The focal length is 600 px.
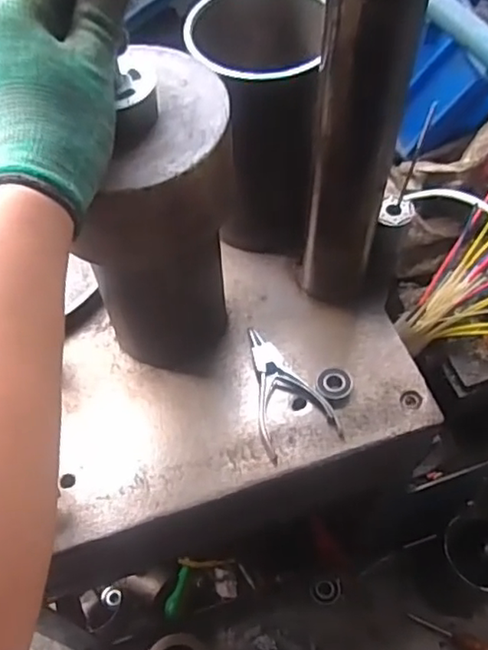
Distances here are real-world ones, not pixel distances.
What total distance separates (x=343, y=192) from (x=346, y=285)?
0.12 metres

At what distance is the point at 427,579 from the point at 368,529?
0.711 ft

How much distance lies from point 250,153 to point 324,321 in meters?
0.17

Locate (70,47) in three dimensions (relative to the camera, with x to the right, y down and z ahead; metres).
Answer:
(-0.095, -0.142, 0.370)

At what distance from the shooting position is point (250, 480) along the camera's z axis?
20.27 inches

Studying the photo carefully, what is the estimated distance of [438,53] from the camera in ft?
2.52

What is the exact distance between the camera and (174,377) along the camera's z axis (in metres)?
0.58

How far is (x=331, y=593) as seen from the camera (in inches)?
32.98

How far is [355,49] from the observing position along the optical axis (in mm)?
443

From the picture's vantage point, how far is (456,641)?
0.79 meters

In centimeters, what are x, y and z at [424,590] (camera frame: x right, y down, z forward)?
(28.0, 40.9, 85.3)

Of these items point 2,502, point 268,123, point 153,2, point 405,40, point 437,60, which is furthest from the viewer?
point 437,60

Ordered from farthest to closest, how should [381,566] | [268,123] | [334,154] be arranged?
[381,566] > [268,123] > [334,154]

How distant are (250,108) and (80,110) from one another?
260mm

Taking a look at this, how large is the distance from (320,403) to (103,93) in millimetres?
299

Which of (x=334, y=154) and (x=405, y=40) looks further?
(x=334, y=154)

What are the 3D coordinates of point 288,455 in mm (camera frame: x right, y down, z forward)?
(40, 121, 527)

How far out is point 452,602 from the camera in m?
0.83

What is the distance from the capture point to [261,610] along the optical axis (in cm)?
81.9

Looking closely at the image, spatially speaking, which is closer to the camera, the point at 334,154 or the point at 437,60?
the point at 334,154

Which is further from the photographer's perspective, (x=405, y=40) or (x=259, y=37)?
(x=259, y=37)

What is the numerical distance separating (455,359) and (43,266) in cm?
50.1

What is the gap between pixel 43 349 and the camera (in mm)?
310
